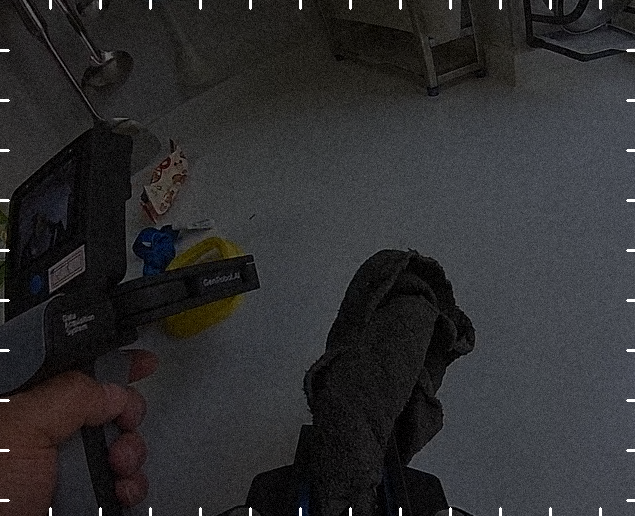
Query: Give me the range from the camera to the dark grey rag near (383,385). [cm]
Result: 10.4
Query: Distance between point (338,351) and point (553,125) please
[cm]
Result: 33.7
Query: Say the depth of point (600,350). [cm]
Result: 18.3
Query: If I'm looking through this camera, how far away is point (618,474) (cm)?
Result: 13.8
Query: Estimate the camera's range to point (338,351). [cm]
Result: 11.4
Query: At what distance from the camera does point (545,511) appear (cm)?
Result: 14.1
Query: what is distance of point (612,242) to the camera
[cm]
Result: 22.6
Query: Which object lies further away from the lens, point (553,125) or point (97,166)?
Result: point (553,125)
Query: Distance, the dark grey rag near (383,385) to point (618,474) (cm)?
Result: 14.7
